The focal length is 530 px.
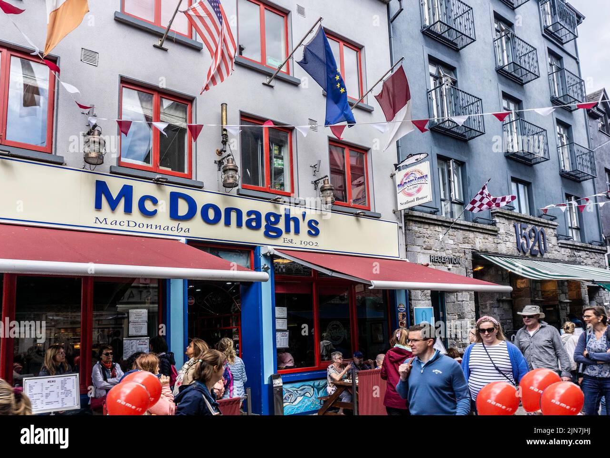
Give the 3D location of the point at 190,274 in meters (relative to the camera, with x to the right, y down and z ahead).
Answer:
(-1.48, 0.59, 6.79)

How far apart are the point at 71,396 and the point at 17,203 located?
2.74 m

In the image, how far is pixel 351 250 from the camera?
11.3 m

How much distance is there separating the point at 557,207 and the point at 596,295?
440 cm

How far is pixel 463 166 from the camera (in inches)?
586

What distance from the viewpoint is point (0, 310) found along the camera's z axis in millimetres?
7074

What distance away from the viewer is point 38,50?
306 inches

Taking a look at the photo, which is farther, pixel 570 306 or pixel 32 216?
pixel 570 306

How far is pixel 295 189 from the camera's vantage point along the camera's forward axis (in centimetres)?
1073

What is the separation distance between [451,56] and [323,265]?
903 centimetres

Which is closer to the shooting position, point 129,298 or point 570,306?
point 129,298

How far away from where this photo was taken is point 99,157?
7.73 meters

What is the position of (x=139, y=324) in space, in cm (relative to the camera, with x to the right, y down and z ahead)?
(-262, 151, 835)

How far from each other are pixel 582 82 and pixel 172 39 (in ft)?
57.6

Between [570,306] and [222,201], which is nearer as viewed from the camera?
[222,201]

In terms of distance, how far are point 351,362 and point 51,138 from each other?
6.34 m

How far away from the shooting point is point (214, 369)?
3.97 meters

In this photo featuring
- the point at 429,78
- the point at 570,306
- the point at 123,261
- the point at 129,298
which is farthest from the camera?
the point at 570,306

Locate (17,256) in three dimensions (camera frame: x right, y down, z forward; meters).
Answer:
(-3.17, 0.30, 5.79)

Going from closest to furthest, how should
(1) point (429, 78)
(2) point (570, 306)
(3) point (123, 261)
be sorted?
(3) point (123, 261) < (1) point (429, 78) < (2) point (570, 306)

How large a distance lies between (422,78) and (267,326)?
829cm

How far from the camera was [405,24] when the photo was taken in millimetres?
14138

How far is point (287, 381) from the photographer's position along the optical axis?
9.86 m
